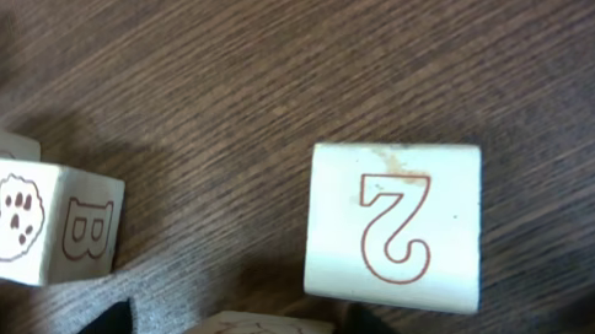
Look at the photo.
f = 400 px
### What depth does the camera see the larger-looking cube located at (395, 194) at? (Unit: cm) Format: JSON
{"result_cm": 7.6}

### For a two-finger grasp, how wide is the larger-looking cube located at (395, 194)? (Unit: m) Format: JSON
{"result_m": 0.031}

